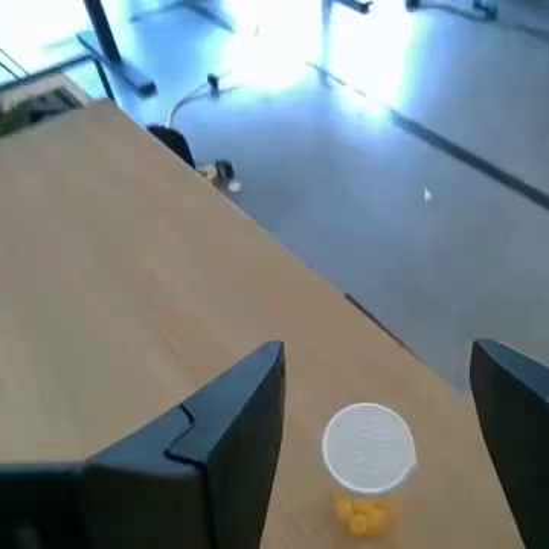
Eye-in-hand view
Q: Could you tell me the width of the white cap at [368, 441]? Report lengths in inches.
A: approx. 1.0 in
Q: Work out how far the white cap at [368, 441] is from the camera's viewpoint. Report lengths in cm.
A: approx. 14.0 cm
